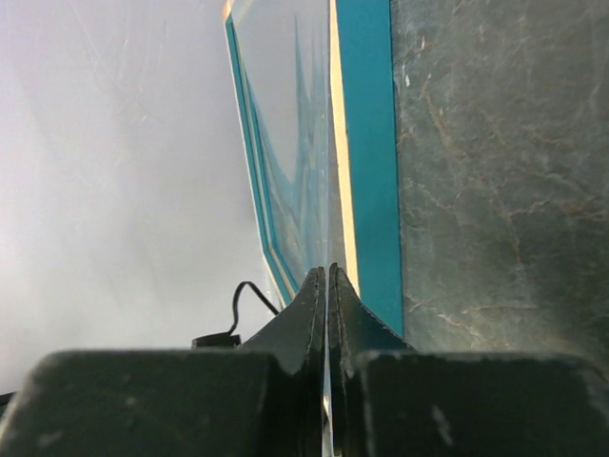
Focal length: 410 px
From the viewpoint of this photo, the spot at (521, 20) is 87 millimetres away.
Between the spot at (170, 102) and the spot at (496, 288), the one that comes first in depth is the spot at (496, 288).
Depth-wise, the spot at (193, 82) exceeds the spot at (378, 146) by 487 millimetres.
The distance from the camera to the spot at (168, 34) is 611 millimetres.
